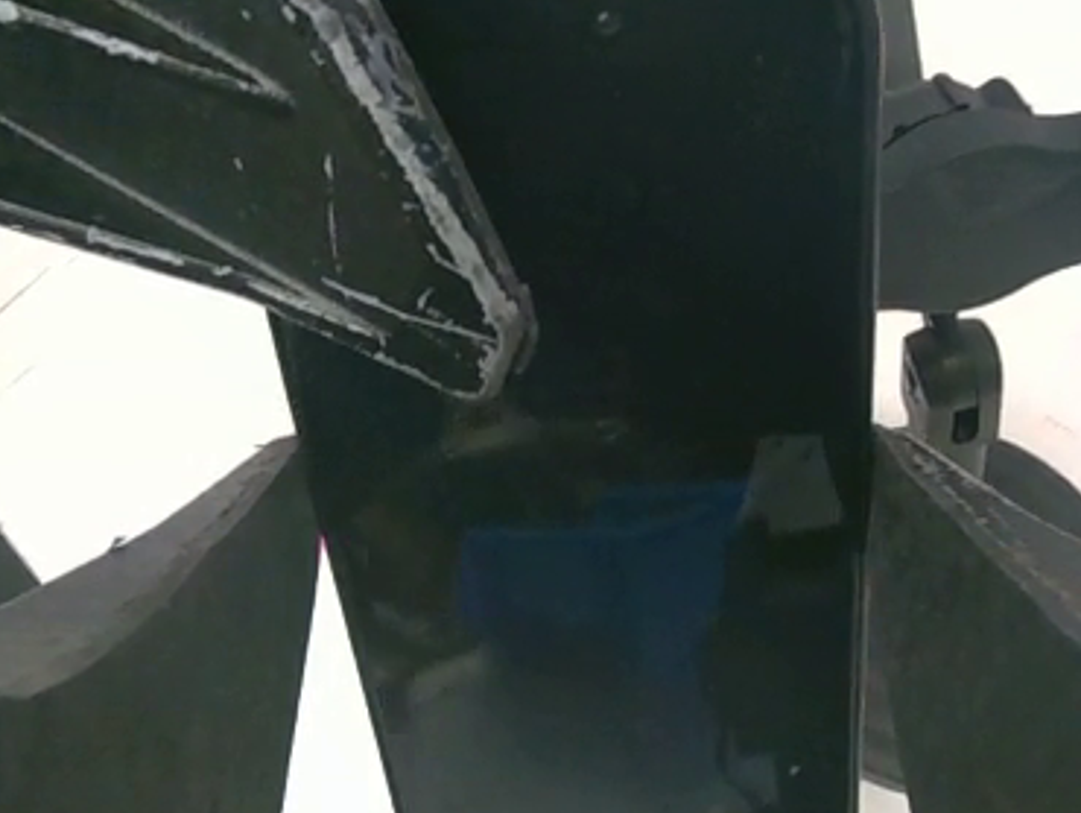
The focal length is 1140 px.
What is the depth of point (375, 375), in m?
0.137
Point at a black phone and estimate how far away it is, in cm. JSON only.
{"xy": [597, 562], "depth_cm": 14.9}
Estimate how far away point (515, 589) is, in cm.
15.1
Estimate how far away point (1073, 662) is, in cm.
8.4
